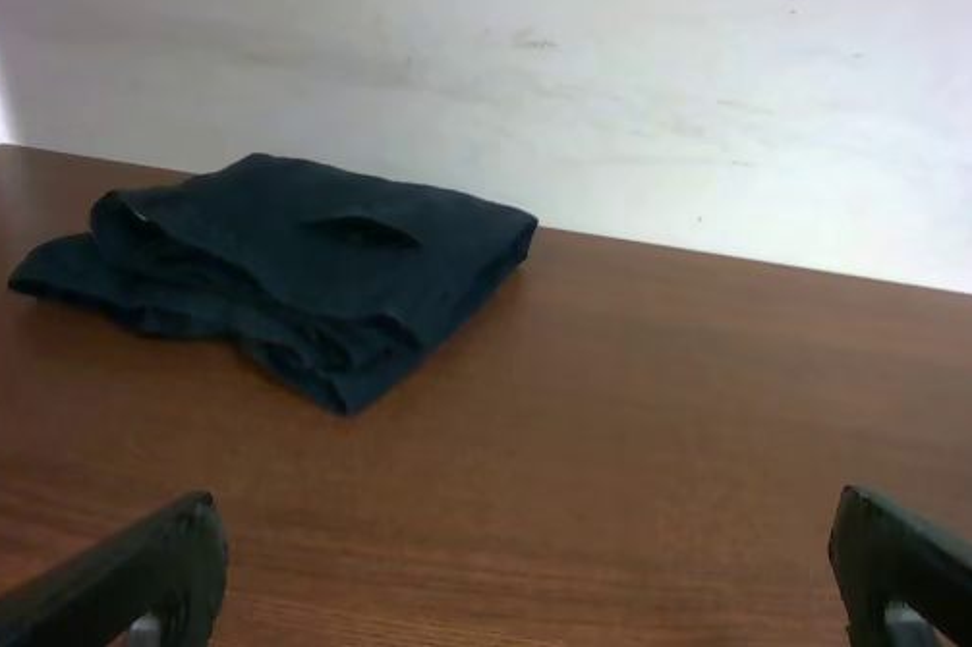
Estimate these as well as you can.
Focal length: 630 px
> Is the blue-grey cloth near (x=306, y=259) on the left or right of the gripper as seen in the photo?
Left, no doubt.
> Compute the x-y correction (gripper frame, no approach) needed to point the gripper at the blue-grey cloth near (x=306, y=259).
The gripper should go 6.1in to the left and 3.6in down.
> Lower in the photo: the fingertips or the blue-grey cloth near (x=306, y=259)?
The fingertips are lower in the photo.
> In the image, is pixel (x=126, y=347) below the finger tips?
No.
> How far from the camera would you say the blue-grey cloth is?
Depth: 16.9in.
